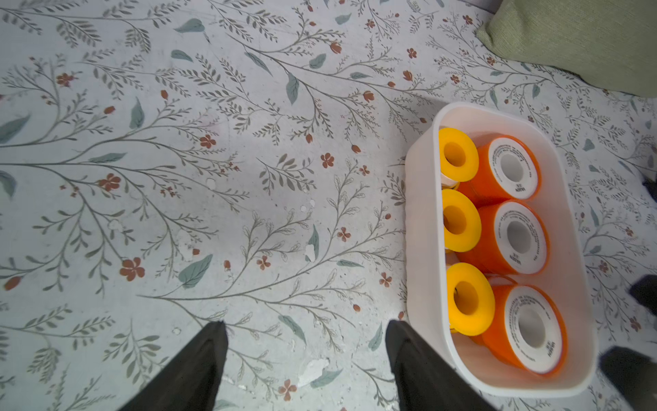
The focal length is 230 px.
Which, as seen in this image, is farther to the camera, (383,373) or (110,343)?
(383,373)

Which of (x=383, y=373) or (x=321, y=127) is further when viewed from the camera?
(x=321, y=127)

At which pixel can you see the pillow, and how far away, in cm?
[586, 42], 31.6 cm

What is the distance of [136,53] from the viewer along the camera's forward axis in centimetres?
23.5

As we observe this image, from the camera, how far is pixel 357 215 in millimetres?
250

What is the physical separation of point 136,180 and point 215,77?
12.7 cm

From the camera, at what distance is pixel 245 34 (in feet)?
0.882

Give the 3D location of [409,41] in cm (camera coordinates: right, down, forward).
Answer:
(13.7, -21.5, 32.5)

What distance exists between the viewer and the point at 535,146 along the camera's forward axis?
254mm

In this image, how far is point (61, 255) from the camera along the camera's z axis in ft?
0.602

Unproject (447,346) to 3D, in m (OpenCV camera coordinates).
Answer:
(0.098, 0.097, 0.167)

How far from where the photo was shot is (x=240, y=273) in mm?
209

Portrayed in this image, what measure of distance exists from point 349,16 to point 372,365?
392mm

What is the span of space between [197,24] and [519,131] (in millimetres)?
374

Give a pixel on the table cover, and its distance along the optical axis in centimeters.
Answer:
[213,213], 21.6 centimeters

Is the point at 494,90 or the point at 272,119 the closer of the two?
the point at 272,119

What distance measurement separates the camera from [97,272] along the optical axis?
18.6cm

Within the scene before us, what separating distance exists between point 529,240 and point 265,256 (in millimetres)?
269

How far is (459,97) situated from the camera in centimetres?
32.1
